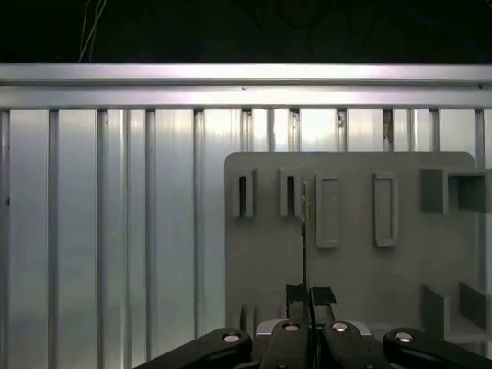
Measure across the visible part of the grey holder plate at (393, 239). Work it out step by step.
True size ≈ 20.8 cm
Edge pixels: (226, 247), (477, 247)
Apparent size = 477 − 226 = 251 px
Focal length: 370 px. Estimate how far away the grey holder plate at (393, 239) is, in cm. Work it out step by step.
Depth = focal length × true size / apparent size = 370 × 20.8 / 251 = 30.7 cm
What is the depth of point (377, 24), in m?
1.14
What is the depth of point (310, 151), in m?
0.30
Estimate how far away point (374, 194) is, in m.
0.29
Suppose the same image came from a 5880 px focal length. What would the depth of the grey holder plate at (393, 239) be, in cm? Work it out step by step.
Depth = focal length × true size / apparent size = 5880 × 20.8 / 251 = 487.3 cm
